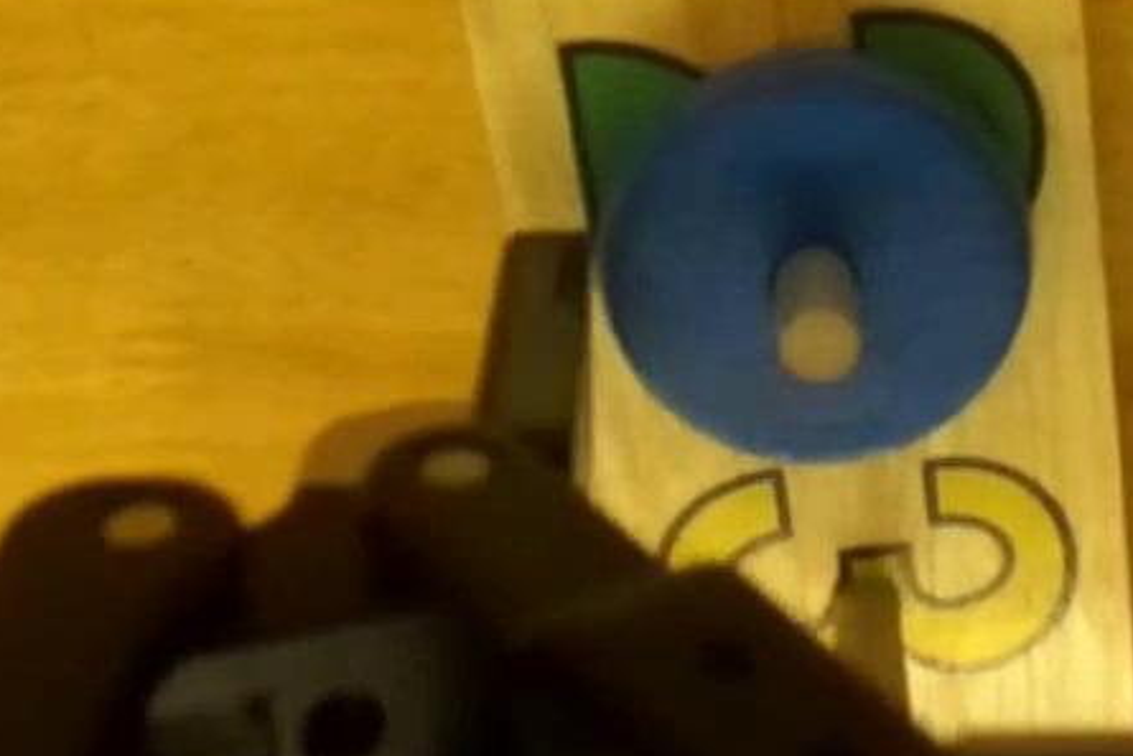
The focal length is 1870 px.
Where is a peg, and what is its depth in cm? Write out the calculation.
Location: (818, 319)
Edge pixels: (810, 245), (823, 382)
Size in the image = √((823 - 810)² + (382 - 245)²) = 138 px
True size ≈ 1.2 cm
Distance = focal length · true size / size in the image = 1870 · 1.2 / 138 = 16.3 cm
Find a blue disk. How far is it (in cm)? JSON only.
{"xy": [716, 276], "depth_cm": 16.2}
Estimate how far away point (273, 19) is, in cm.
17.7
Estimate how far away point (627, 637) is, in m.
0.094
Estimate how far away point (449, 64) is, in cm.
17.8
